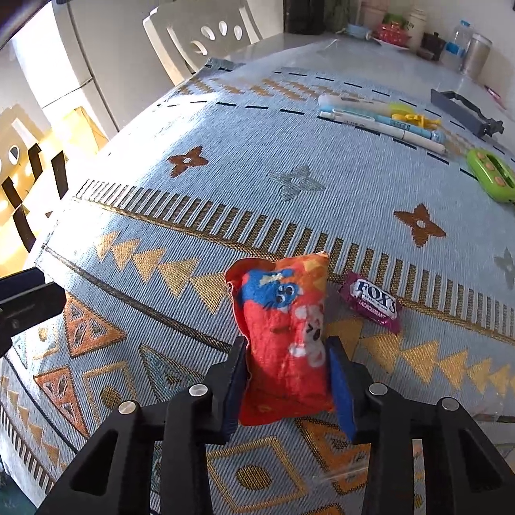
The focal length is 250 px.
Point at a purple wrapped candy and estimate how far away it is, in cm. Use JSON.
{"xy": [371, 303], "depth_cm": 13.0}
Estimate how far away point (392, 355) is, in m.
0.126
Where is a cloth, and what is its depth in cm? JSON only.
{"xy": [243, 170], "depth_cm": 17.7}
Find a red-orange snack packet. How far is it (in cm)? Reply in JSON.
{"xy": [286, 329], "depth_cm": 10.9}
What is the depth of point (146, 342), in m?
0.129
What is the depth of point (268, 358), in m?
0.105
